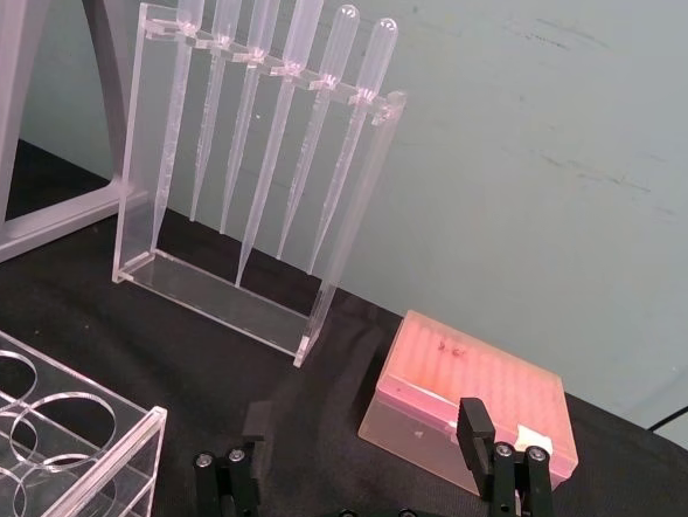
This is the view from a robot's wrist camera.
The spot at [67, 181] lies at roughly 0.456 metres from the camera.
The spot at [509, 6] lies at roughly 0.540 metres from the camera.
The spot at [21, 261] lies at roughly 0.330 metres from the camera.
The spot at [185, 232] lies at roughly 0.435 metres from the camera.
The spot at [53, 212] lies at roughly 0.371 metres from the camera.
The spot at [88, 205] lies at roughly 0.397 metres from the camera.
